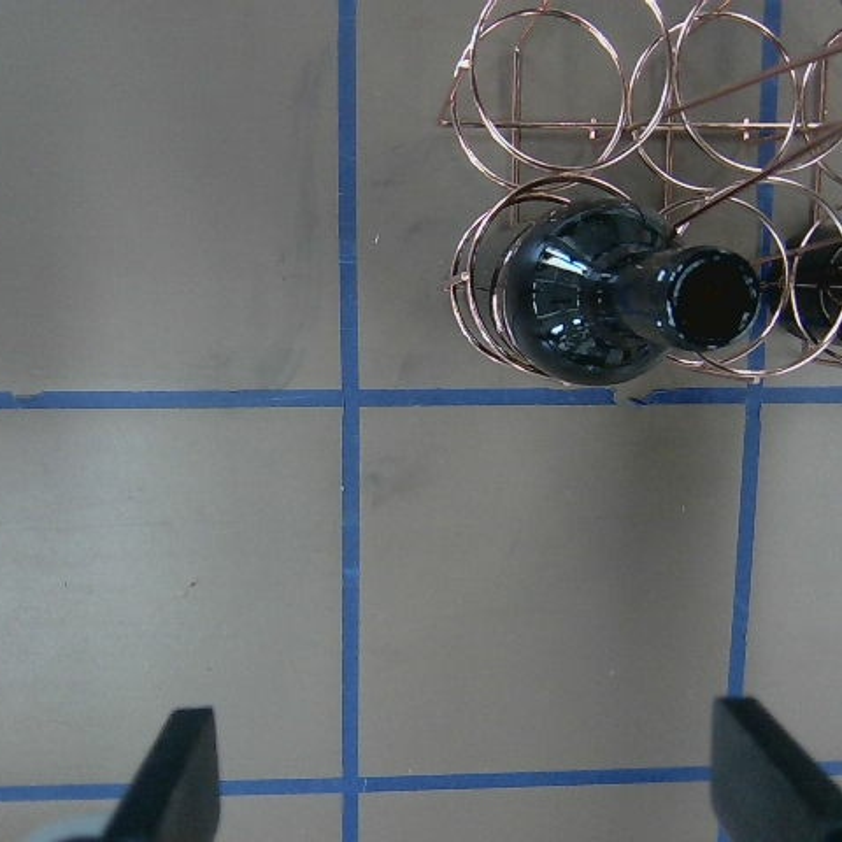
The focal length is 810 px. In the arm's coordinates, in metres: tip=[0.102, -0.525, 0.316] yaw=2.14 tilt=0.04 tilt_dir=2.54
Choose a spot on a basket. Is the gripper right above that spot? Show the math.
Basket: at (570, 88)
Where the gripper would land: (398, 480)
Error right in the image ≈ 0.098 m
Error up in the image ≈ 0.220 m
Image right, in the arm's axes = (cos(yaw), sin(yaw)) = (cos(2.14), sin(2.14)) = (-0.539, 0.842)
Image up, in the arm's axes = (-sin(yaw), cos(yaw)) = (-0.842, -0.539)
Move = error right × image right + error up × image up = 0.098 × (-0.539, 0.842) + 0.220 × (-0.842, -0.539) = (-0.238, -0.036) m
Goal = tip + move = (0.102, -0.525) + (-0.238, -0.036) = (-0.136, -0.561) m
Length of the move = √((-0.238)² + (-0.036)²) = 0.241 m
Lined up (within 0.02 m)? 0.241 ≥ 0.02, so no
